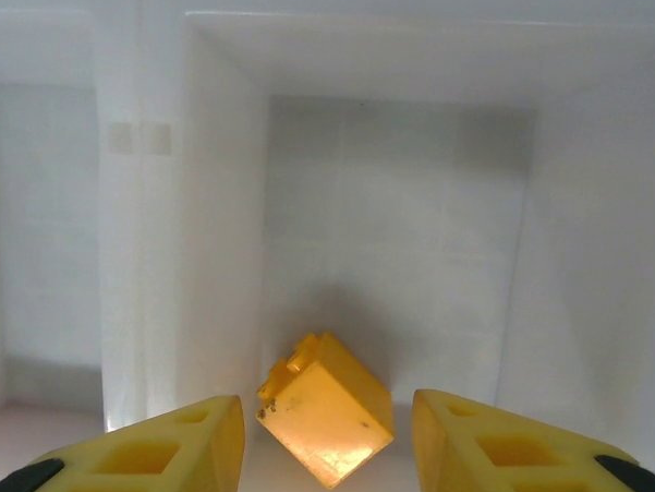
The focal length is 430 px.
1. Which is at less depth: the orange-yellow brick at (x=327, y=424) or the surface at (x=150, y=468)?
the surface at (x=150, y=468)
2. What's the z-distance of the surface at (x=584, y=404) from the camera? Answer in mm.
107 mm
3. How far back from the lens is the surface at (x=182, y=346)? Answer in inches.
4.0 in
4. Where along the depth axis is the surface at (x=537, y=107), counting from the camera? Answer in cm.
15.2 cm
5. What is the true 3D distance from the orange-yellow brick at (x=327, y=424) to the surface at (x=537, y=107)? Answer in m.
0.134 m
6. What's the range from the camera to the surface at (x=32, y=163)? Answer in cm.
17.7 cm
